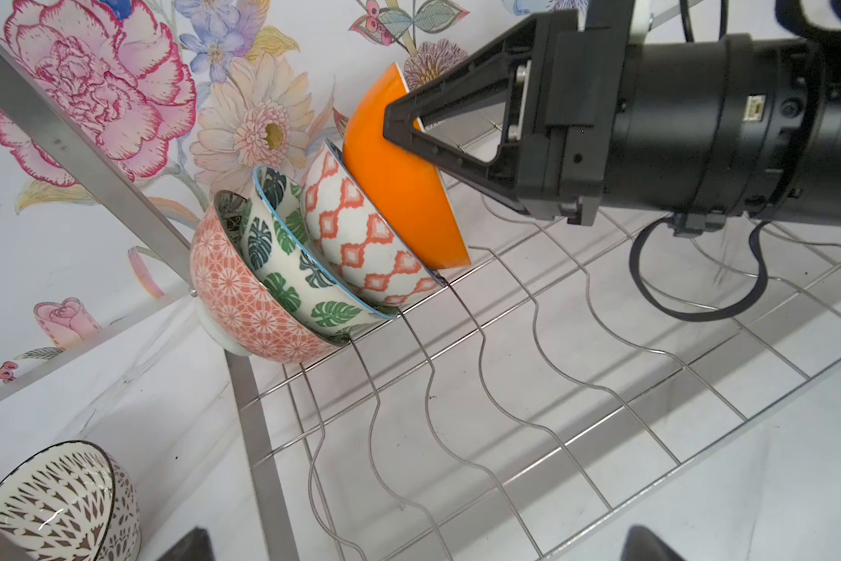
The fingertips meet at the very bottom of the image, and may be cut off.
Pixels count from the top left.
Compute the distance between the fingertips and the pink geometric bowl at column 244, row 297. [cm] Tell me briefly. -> 16.6 cm from the fingertips.
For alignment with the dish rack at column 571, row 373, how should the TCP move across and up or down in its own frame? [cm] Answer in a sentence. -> The gripper should go 10.3 cm to the right and 6.7 cm down.
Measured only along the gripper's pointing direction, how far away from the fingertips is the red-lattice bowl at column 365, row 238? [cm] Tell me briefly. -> Still 15.9 cm.
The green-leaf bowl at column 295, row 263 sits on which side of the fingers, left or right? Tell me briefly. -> Left.
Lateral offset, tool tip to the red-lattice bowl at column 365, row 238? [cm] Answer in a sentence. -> It comes to 2.7 cm to the left.
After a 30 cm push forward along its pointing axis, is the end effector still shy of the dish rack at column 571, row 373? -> No
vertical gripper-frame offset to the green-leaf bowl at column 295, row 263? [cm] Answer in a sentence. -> It's 1.3 cm up.
